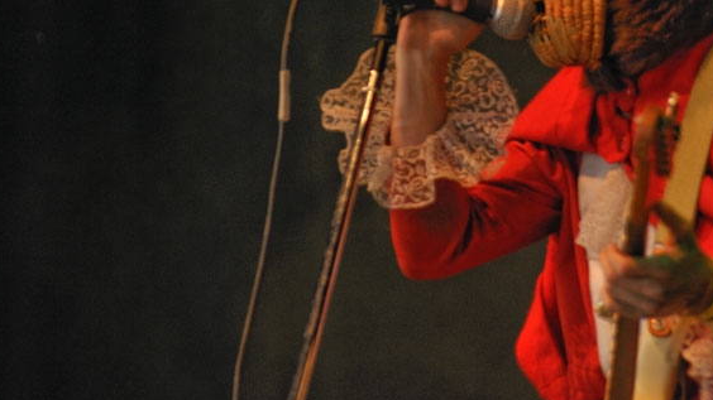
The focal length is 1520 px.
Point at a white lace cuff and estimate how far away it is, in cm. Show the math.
Location: (444, 147)
Endpoints: (340, 152), (517, 109)
Span in the image = sqrt((517 - 340)^2 + (152 - 109)^2) = 182 px
Actual span: about 23.0 cm
Depth = focal length * actual span / span in the image = 1520 * 23.0 / 182 = 192.1 cm
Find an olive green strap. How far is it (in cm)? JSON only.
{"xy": [707, 114], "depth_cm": 177.0}
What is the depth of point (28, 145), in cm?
269.2
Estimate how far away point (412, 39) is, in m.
1.887
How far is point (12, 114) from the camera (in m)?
2.667
